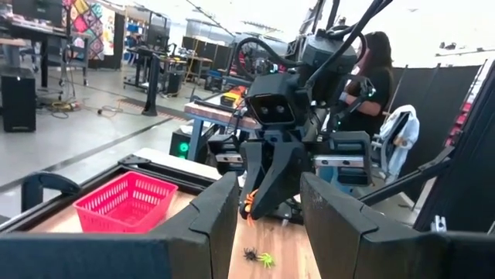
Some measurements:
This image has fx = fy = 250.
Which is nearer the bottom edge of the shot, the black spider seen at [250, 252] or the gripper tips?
The black spider seen at [250, 252] is closer to the bottom edge than the gripper tips.
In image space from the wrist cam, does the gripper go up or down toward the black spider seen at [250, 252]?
Needs to go down.
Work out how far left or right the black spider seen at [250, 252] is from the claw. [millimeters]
About 9 millimetres left, I think.
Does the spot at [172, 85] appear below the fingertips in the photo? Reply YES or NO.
NO.
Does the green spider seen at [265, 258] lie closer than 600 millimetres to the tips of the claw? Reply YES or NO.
YES
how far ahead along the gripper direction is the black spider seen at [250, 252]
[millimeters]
Approximately 269 millimetres.
